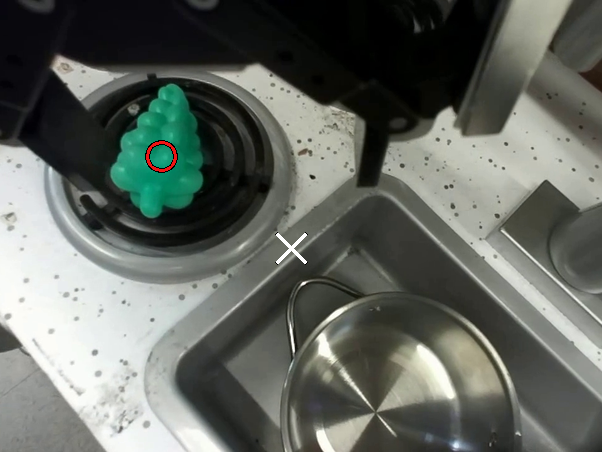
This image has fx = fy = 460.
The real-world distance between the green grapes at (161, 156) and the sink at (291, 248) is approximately 3.4 inches.
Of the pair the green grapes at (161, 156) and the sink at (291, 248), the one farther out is the sink.
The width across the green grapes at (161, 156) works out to 1.6 inches.
